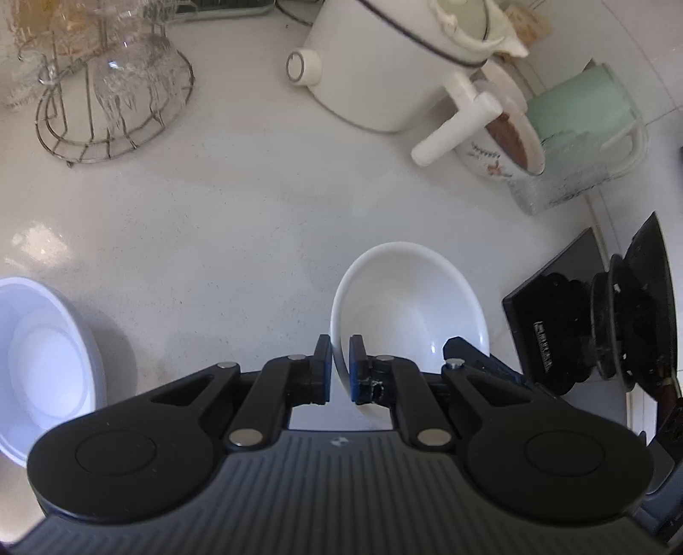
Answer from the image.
Q: At what distance from the camera does pixel (197,279) appear?
A: approximately 22.2cm
Q: Can you tell how far pixel (169,115) is from the camera?
A: approximately 23.5cm
Q: Please estimate how far pixel (258,13) lies from pixel (197,279).
A: approximately 35.0cm
Q: Tell which is farther away: pixel (607,203) or pixel (297,209).
A: pixel (607,203)
Q: Of pixel (117,43) and pixel (370,108), which sits deeper in the scene?
A: pixel (370,108)
